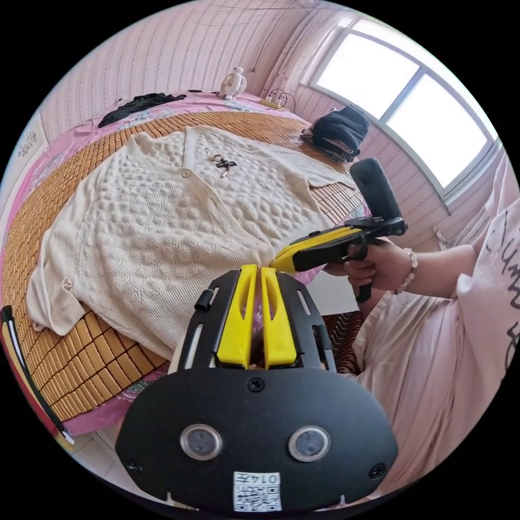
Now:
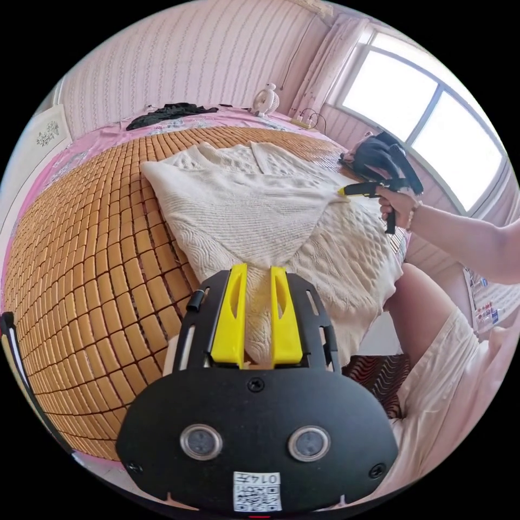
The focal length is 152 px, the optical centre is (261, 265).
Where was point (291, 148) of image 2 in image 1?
[248, 128]
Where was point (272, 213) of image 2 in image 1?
[184, 185]
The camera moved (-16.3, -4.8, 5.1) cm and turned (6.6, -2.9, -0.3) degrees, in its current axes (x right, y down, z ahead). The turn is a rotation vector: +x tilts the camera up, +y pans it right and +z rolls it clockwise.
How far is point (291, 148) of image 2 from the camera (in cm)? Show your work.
Same point in image 1: (248, 128)
Lens distortion: too large to triangulate
Depth ≈ 54.4 cm
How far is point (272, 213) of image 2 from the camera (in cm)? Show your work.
Same point in image 1: (184, 185)
Lens distortion: too large to triangulate
Depth ≈ 24.2 cm
